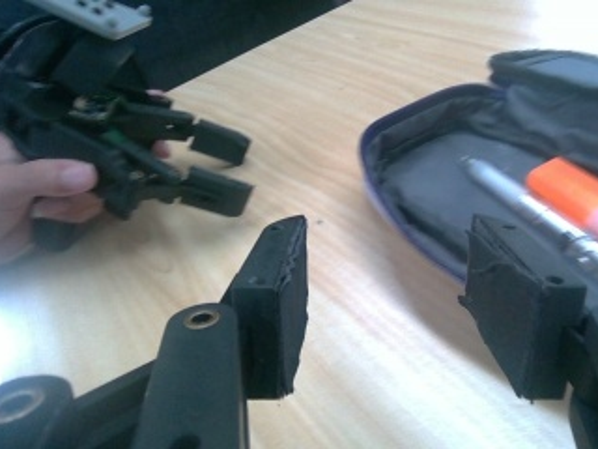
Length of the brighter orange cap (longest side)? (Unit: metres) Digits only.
0.036

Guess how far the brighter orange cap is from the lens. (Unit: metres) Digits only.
0.207

